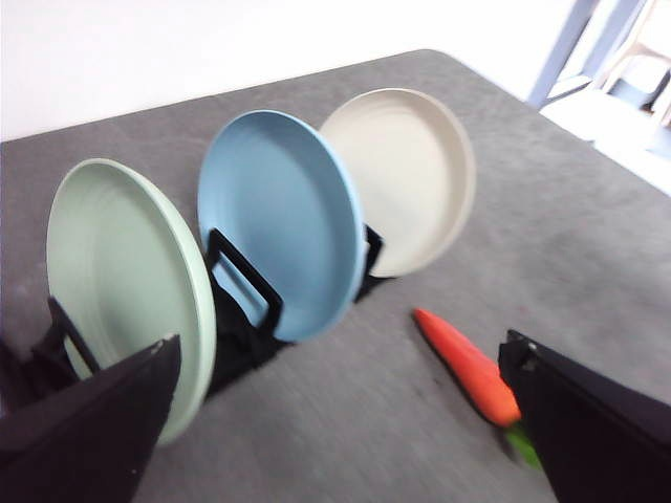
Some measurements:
the carrot at (476, 371) lateral position vs fingertips: Right 12.7 cm.
the blue plate at (276, 191) lateral position vs fingertips: Left 6.1 cm.
the carrot at (476, 371) depth value: 45.5 cm.
TCP to the blue plate at (276, 191) along tool axis: 31.2 cm.
